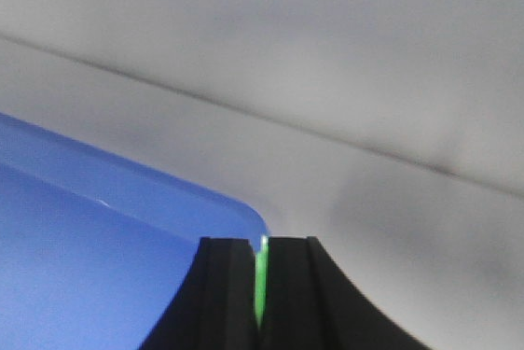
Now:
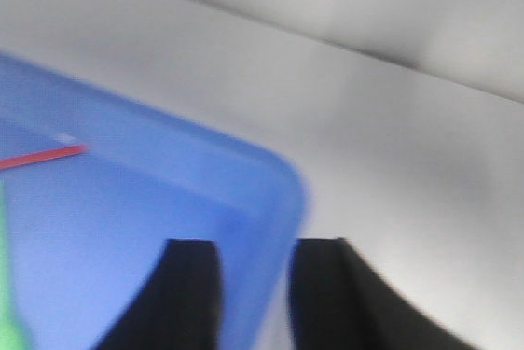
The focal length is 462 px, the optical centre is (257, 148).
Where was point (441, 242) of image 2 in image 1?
[388, 287]
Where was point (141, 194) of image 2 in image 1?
[131, 234]
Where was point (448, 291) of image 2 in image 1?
hidden
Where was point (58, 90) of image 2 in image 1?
[76, 150]
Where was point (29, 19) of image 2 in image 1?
[64, 105]
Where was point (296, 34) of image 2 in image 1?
[284, 122]
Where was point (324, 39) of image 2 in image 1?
[307, 127]
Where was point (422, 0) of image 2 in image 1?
[384, 95]
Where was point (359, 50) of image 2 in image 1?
[337, 137]
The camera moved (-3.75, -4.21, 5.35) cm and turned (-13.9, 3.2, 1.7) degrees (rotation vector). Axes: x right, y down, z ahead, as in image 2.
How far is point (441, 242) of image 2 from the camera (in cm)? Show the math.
In image 1: (388, 287)
Lens distortion: small
With the camera's turn undone = (388, 287) rotated by (13.9, -3.2, -1.7) degrees = (358, 167)
Shift in x = 358 - 441 = -83 px
Pixels from centre = 358 - 257 = 101 px
Depth = (focal length × move right - pixels from centre × move ahead) / shift = (462 × (-3.75) - 101 × 5.35) / (-83) = (-1732.5 - 540.35) / (-83) = -2272.85 / (-83) = 27.4 cm
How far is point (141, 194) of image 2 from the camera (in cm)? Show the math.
In image 1: (131, 234)
Lens distortion: small
With the camera's turn undone = (131, 234) rotated by (13.9, -3.2, -1.7) degrees = (106, 125)
Shift in y = 125 - 194 = -69 px
Pixels from centre = 125 - 148 = -23 px
Depth = (focal length × move down - pixels from centre × move ahead) / shift = (462 × (-4.21) - (-23) × 5.35) / (-69) = (-1945.02 - (-123.05)) / (-69) = -1821.97 / (-69) = 26.4 cm
